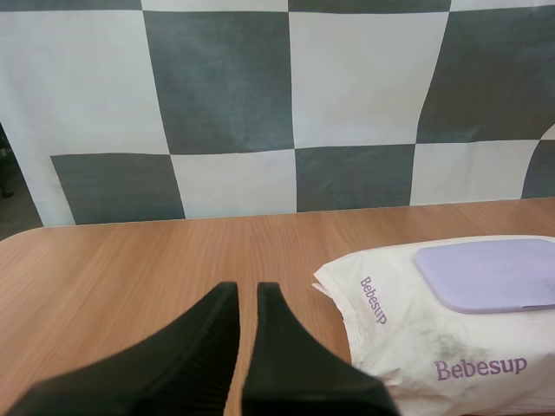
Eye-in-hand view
Operator: At what distance from the camera does the surface at (259, 102) appear (centimetres)? Digits only.
Robot: 40.0
Operator: How far into the scene is the surface at (517, 88), counting from the camera (centimetres)? Digits only.
Robot: 37.6
Operator: Camera-to-surface at (318, 119) range (centimetres)? Digits only.
Robot: 41.3
Operator: Find the depth of the surface at (477, 119). Use centimetres. Digits only.
Robot: 40.6
Operator: From where this photo was taken, how far away is the surface at (16, 204) (centimetres)? Digits only.
Robot: 206.2
